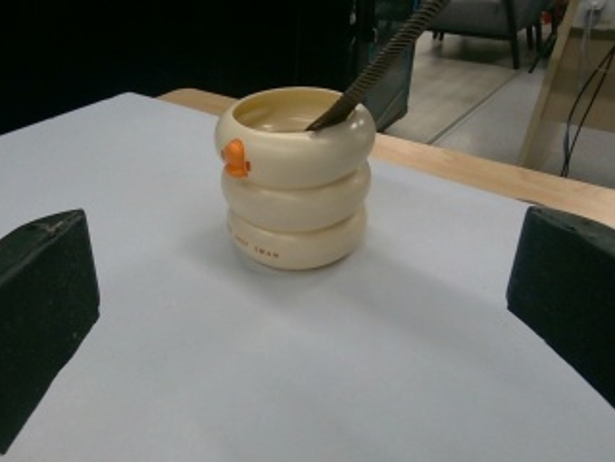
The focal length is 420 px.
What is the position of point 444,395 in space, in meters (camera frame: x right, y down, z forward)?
(0.069, 0.083, 0.216)

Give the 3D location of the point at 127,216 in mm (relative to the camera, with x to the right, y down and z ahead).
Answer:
(-154, -12, 346)

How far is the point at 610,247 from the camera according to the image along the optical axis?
77mm

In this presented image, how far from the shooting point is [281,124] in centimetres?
31.0

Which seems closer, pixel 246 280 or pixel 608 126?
pixel 246 280

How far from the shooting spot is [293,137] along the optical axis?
0.234m

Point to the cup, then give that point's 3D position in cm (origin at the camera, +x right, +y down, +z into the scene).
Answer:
(296,178), at (-0.7, -3.0, 24.1)

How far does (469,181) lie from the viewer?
0.425 meters

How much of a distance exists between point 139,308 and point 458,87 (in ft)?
9.226

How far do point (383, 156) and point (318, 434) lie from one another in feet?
1.087

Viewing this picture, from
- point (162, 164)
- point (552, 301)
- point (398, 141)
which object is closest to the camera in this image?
point (552, 301)

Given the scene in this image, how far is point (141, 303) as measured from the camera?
0.266m

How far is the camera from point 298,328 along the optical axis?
25.0 cm

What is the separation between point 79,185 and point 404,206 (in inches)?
11.97

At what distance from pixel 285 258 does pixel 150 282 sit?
0.095 m

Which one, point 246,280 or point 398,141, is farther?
point 398,141

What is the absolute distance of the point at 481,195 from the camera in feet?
1.210

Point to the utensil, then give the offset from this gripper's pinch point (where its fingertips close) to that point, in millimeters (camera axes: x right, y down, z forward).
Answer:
[383,62], offset (42, -100, 123)

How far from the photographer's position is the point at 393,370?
22.8 cm
